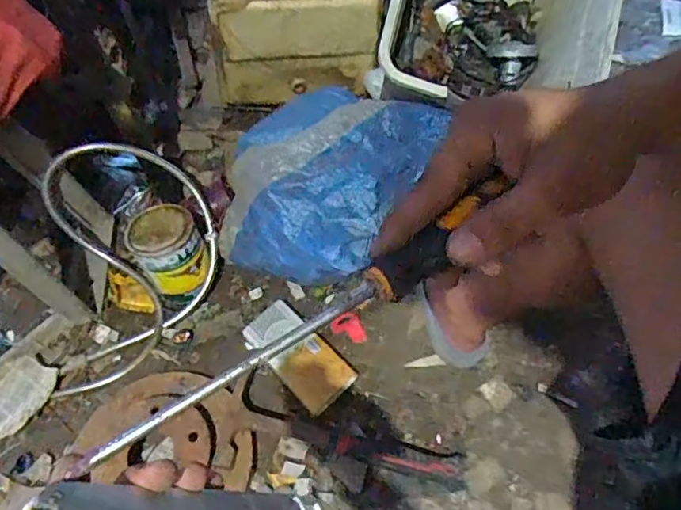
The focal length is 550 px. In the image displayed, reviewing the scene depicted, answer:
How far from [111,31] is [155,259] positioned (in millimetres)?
536

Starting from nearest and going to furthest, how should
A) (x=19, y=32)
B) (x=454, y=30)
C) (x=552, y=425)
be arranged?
(x=19, y=32), (x=552, y=425), (x=454, y=30)

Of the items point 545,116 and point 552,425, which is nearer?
point 545,116

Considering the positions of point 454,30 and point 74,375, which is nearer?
point 74,375

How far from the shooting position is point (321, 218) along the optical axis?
78.4cm

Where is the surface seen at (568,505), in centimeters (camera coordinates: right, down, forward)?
(28.8, 31.7, 70.1)

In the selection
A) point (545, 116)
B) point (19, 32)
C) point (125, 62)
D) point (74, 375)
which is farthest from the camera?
point (125, 62)

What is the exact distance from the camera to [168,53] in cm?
116.8

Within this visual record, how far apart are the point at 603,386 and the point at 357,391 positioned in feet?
1.15

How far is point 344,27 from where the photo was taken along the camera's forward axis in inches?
38.45

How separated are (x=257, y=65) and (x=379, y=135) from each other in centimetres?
35.9

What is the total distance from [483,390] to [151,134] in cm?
75.6

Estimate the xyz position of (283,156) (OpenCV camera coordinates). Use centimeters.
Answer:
(-8.1, -13.8, 77.7)

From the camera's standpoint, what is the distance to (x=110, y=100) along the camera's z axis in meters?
1.03

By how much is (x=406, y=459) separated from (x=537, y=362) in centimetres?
24.7

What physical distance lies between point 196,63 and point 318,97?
0.46m

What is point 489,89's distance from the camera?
928 mm

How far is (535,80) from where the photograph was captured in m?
0.90

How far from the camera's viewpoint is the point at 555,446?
2.458 ft

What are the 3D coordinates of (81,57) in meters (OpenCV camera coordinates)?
(-0.477, -0.363, 1.019)

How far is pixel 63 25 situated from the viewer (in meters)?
1.00

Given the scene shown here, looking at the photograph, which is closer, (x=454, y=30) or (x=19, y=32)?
(x=19, y=32)

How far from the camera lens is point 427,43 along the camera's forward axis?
93.7 centimetres
